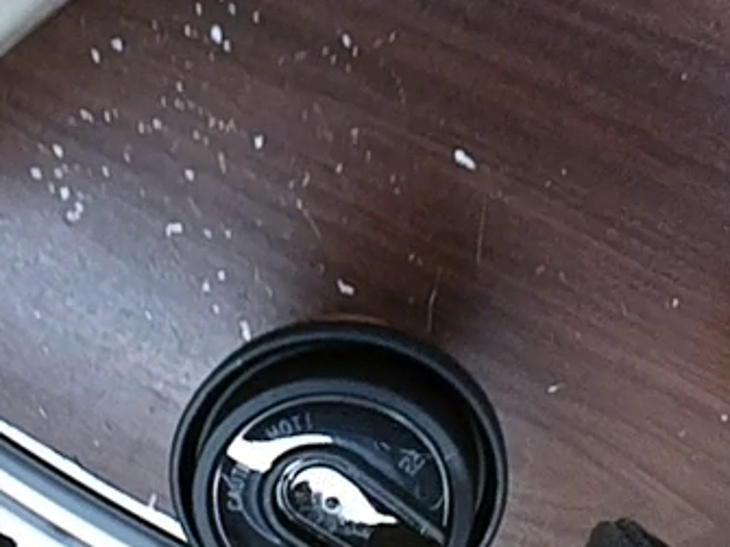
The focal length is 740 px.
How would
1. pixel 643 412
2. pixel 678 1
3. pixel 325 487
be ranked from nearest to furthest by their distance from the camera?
pixel 325 487, pixel 678 1, pixel 643 412

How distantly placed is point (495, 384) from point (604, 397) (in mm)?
45

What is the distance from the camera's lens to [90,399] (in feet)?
0.930

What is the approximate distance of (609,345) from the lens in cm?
27.7

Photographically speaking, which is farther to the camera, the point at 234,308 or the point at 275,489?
the point at 234,308

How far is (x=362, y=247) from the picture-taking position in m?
0.274

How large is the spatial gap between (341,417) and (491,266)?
0.116m

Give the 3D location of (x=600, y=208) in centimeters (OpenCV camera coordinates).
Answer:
(8.9, -2.3, 27.0)

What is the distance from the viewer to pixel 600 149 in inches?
10.53

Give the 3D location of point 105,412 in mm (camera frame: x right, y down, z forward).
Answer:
(-103, 58, 284)

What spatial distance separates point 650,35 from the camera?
0.262m

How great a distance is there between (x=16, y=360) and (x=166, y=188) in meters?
0.099

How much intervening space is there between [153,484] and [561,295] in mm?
177

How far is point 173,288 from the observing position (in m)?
0.277

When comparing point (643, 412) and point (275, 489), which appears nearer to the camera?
point (275, 489)

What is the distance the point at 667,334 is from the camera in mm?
276

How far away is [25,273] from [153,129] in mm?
80

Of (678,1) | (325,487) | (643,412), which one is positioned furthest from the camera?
(643,412)

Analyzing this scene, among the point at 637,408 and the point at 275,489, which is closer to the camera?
the point at 275,489

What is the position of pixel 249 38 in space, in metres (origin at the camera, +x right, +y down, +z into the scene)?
(-0.043, -0.088, 0.265)

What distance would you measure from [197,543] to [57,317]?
13.2cm

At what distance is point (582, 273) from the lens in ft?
0.897

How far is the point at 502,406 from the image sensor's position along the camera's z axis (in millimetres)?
280
